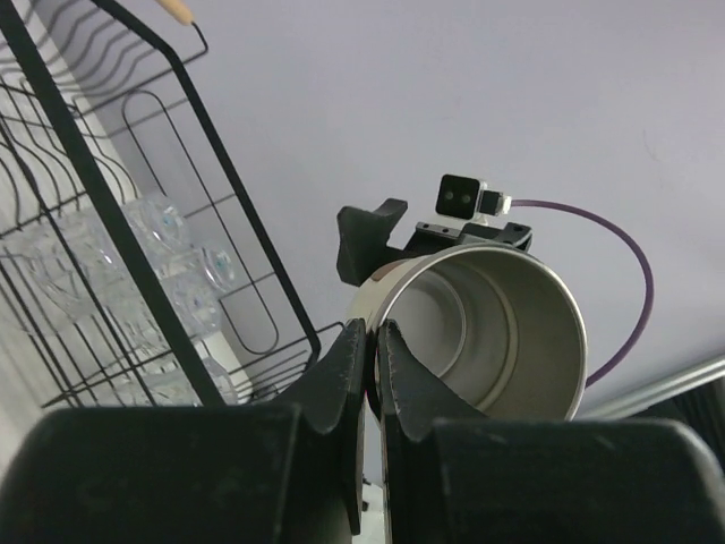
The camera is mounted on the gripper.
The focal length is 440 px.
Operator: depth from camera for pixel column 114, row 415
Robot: 0.034 metres
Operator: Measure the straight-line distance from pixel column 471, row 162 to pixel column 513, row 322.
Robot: 0.556 metres
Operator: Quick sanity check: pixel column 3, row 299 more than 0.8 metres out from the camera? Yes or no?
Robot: no
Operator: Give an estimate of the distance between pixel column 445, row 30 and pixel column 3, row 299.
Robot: 0.630 metres
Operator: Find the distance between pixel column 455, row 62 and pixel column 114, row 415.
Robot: 0.720 metres
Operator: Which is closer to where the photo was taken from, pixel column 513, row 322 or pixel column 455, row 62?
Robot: pixel column 513, row 322
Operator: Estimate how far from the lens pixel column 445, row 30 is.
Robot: 0.648 metres
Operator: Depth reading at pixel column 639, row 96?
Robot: 0.670 metres
